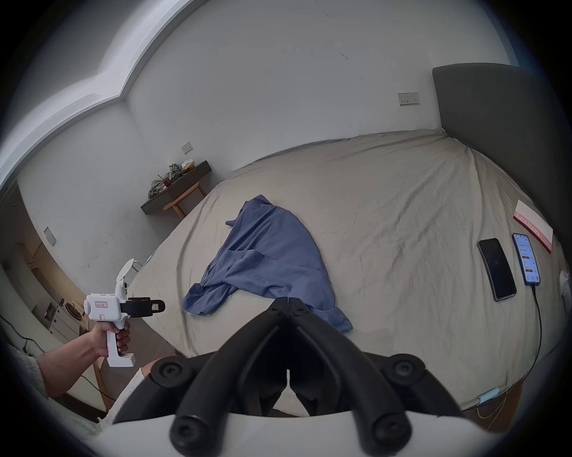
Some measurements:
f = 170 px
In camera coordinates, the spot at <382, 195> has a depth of 49.8 centimetres.
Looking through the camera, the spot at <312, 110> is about 109.2 centimetres away.
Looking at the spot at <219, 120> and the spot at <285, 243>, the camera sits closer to the spot at <285, 243>.
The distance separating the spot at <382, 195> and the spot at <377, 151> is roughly 45.5 centimetres.
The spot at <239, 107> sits 119.9 centimetres from the camera.
